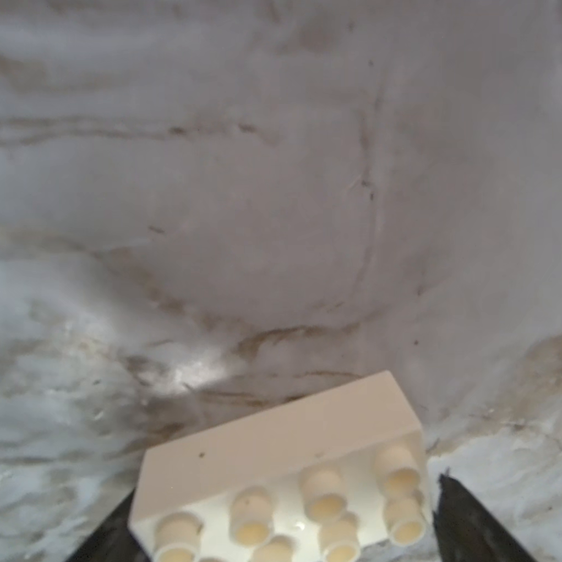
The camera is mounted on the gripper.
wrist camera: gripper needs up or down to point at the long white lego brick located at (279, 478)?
Up
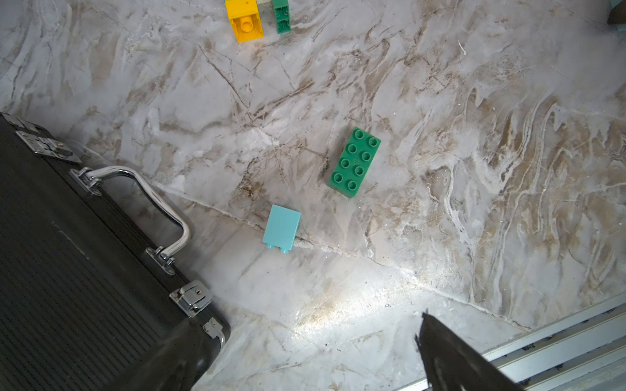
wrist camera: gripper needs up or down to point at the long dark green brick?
Up
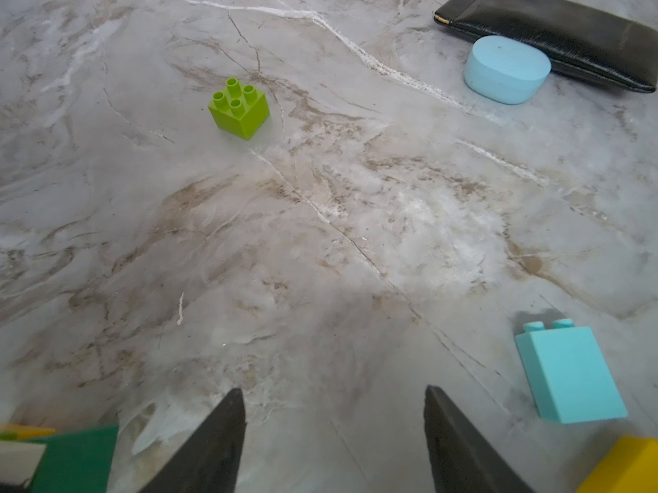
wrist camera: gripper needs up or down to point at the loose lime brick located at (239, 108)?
Up
